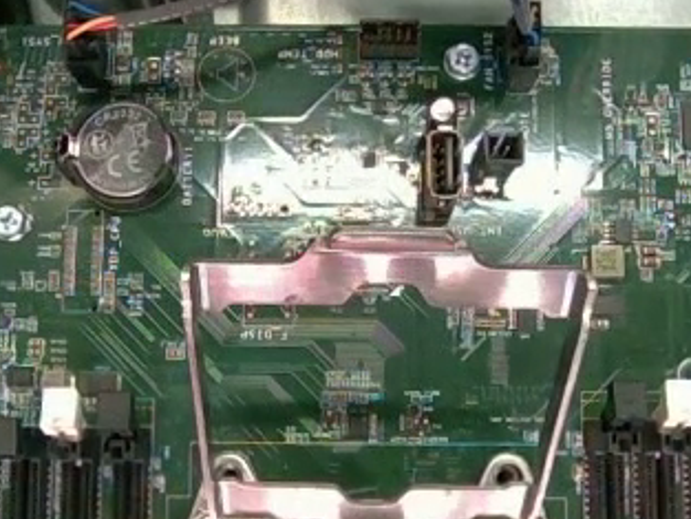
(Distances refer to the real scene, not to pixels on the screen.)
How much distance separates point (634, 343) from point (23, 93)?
5.46 inches

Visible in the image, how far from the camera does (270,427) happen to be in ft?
0.571

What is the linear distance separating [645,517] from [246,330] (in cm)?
8.8

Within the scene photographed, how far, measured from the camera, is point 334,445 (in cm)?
17.4

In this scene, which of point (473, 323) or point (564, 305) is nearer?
point (564, 305)

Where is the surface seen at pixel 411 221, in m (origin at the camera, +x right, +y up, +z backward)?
(0.014, 0.007, -0.184)

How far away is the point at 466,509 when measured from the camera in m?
0.164

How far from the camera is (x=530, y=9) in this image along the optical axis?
173 millimetres

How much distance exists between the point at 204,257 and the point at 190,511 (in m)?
0.052

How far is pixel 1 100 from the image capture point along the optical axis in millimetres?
189

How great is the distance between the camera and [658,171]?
0.187 metres

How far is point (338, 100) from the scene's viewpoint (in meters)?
0.190

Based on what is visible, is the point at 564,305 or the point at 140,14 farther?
the point at 140,14

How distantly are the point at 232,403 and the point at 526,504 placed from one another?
0.200 feet

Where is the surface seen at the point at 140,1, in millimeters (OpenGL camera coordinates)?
(-47, 59, -206)

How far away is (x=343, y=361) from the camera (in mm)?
177

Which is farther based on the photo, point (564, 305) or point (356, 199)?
point (356, 199)
